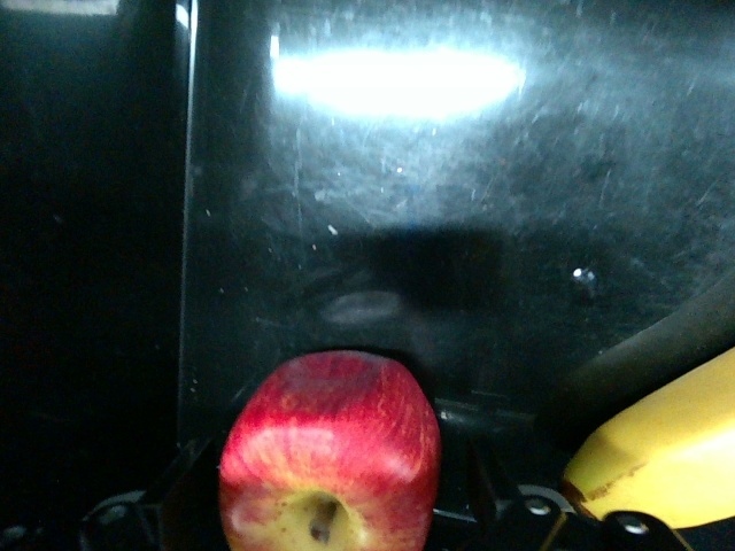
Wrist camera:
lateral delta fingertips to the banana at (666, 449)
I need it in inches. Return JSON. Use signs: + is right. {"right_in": 4.1}
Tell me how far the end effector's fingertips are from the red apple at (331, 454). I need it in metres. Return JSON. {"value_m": 0.050}
